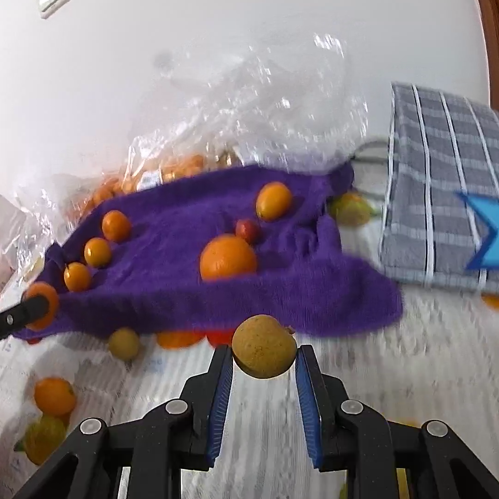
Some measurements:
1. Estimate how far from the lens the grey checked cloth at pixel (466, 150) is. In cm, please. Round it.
23 cm.
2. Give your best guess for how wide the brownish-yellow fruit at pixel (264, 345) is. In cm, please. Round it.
3 cm.
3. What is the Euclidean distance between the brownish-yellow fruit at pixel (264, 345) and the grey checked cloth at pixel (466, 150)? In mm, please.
307 mm.
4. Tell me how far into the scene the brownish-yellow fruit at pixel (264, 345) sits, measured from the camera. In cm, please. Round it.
11 cm.
